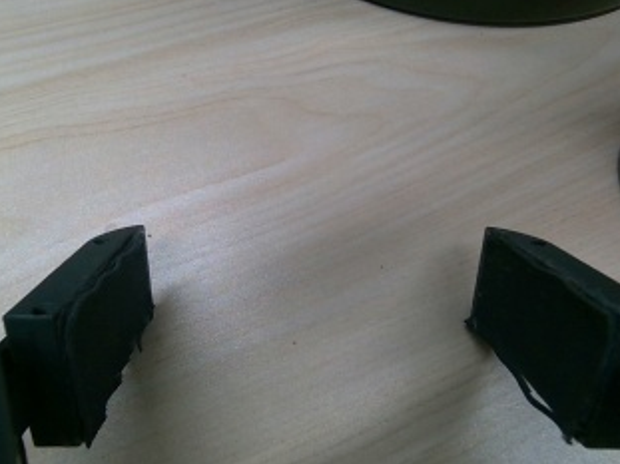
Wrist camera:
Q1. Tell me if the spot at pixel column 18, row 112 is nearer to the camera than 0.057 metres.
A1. No

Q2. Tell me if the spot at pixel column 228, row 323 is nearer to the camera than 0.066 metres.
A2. No

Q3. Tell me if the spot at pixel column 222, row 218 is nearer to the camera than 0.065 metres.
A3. No

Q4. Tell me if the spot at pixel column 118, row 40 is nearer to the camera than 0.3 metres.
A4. Yes

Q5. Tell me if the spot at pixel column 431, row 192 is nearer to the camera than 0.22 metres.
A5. Yes

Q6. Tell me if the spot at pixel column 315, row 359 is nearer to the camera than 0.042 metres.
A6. No

